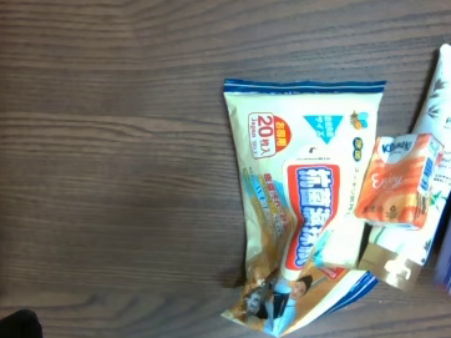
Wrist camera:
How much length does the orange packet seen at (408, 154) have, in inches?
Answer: Around 3.2in
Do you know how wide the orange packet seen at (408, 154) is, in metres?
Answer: Around 0.050m
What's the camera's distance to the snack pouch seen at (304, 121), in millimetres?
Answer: Around 328mm
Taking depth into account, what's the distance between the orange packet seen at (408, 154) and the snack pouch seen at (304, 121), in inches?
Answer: Around 3.6in
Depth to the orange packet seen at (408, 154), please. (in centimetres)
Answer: Around 33.5cm
